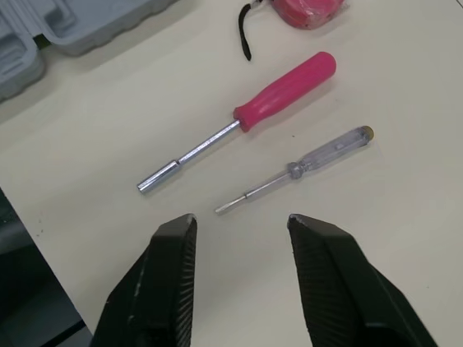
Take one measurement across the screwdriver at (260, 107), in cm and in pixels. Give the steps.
Physical span ≈ 17.6 cm
Endpoints: (138, 188), (334, 59)
Apparent span = √((334 − 138)² + (188 − 59)²) = 235 px
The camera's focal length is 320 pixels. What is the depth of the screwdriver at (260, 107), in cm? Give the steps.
Distance from the camera = focal length × physical span / apparent span = 320 × 17.6 / 235 = 24.0 cm
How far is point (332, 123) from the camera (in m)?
0.252
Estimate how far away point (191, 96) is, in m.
0.247
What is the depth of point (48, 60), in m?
0.240
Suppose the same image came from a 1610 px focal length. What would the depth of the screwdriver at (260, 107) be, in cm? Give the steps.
Distance from the camera = focal length × physical span / apparent span = 1610 × 17.6 / 235 = 120.6 cm
